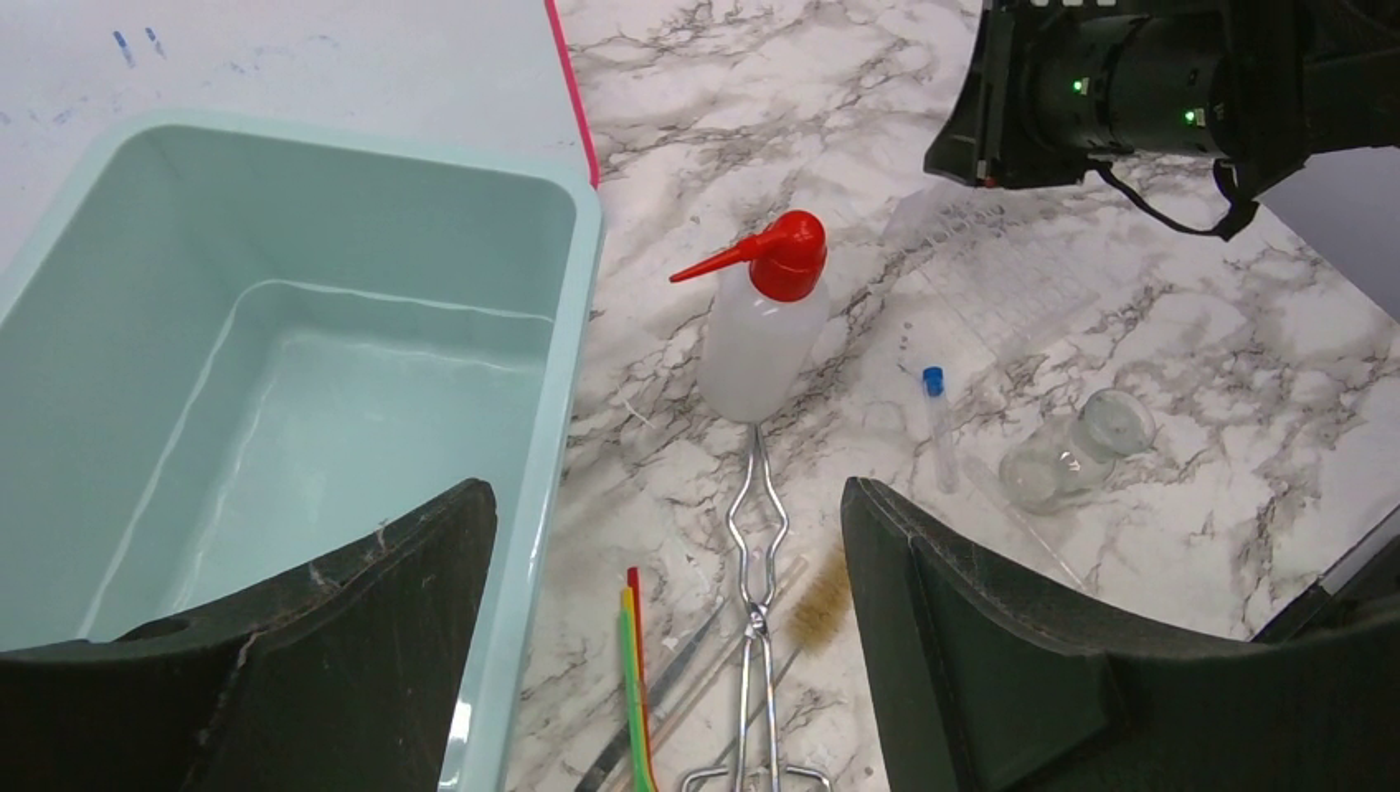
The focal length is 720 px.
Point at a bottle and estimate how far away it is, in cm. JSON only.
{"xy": [1057, 466], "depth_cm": 39.4}
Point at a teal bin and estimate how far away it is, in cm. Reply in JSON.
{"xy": [294, 296], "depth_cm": 39.6}
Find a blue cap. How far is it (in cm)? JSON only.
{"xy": [935, 370], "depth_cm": 46.8}
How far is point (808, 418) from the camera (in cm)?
44.6
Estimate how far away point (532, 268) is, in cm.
36.8
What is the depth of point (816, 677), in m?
0.376
